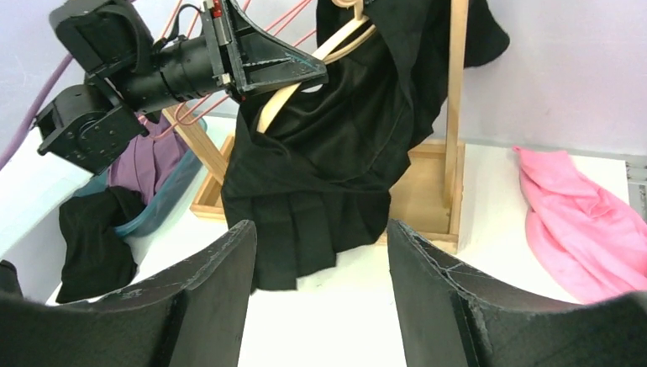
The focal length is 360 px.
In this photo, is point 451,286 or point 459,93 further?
point 459,93

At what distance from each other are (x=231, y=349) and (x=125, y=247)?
31.65 inches

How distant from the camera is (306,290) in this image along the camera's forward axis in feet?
2.255

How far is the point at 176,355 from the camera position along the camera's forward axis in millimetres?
69

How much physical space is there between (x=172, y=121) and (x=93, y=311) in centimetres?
72.6

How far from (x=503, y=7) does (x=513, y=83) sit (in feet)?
0.502

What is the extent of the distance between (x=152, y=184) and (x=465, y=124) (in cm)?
73.5

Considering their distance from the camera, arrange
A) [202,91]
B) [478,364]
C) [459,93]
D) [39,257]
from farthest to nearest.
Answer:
[39,257] → [459,93] → [202,91] → [478,364]

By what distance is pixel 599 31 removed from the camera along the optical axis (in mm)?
553

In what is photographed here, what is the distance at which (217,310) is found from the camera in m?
0.094

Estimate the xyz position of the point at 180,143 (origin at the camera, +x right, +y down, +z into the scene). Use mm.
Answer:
(-366, -102, 928)

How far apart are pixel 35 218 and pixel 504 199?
72.7 centimetres

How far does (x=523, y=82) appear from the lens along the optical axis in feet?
2.182

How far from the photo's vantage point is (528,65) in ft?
2.083

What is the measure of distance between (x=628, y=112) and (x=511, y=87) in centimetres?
19.9

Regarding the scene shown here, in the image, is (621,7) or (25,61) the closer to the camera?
(621,7)

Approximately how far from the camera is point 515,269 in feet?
2.040

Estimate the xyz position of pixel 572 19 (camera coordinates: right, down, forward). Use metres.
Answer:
(0.382, -0.250, 0.552)

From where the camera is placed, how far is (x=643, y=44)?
54.6 cm

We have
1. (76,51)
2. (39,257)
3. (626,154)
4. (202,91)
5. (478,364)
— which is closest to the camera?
(478,364)

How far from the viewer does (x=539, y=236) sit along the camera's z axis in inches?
24.64

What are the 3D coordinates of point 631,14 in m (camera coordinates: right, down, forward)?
(0.445, -0.243, 0.521)

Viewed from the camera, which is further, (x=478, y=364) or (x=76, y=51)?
(x=76, y=51)
